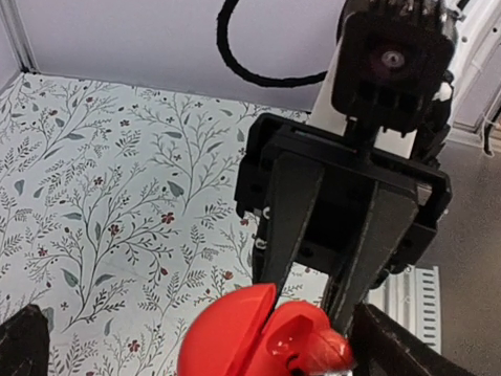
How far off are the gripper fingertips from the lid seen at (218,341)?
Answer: That's about 0.8 centimeters.
